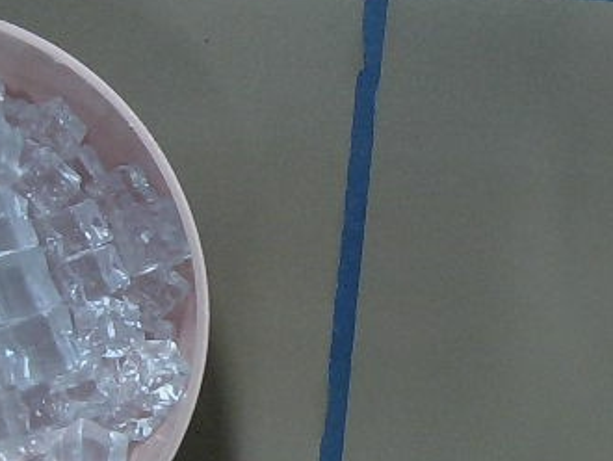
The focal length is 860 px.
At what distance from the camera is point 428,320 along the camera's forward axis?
0.374 meters

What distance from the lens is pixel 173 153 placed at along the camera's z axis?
15.19 inches

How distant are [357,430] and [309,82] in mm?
154

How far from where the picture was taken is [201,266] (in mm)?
285

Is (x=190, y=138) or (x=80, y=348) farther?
(x=190, y=138)

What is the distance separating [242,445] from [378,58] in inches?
7.09

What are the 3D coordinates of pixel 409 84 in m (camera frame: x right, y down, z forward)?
(0.045, -0.064, 0.379)

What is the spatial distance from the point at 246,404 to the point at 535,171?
16.4 centimetres

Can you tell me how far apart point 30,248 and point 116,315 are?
0.039 metres

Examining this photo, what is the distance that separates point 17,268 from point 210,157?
97 mm

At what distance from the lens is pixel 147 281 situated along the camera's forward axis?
1.094 feet

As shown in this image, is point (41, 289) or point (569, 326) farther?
point (569, 326)

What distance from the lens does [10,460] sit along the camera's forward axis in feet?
1.091

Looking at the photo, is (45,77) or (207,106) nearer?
(45,77)

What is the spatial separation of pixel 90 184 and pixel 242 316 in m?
0.087

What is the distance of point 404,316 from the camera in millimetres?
375

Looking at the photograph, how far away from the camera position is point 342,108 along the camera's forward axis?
381mm

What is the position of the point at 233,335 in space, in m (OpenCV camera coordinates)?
(-0.032, 0.046, 0.381)

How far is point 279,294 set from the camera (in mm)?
380

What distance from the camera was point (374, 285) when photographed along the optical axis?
1.236 feet

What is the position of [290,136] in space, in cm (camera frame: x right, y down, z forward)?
(-0.7, -4.1, 38.2)
